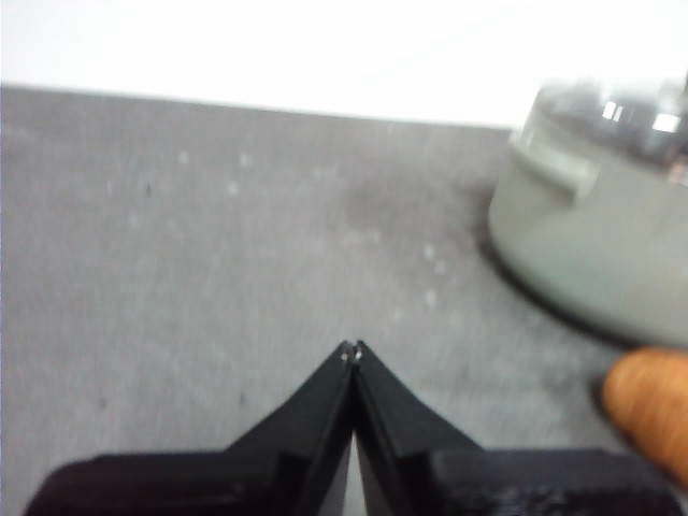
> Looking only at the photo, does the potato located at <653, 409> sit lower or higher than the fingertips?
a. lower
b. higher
a
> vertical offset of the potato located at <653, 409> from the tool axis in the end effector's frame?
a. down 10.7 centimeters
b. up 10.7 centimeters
a
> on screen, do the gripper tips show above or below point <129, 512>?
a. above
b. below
a
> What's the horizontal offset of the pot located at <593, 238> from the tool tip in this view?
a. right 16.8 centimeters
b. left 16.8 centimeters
a
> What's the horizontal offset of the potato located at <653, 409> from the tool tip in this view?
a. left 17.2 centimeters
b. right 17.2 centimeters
b
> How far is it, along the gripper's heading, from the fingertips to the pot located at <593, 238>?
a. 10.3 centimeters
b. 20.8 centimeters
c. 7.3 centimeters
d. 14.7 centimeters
b
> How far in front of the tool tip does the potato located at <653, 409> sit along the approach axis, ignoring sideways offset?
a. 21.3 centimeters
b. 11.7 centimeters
b
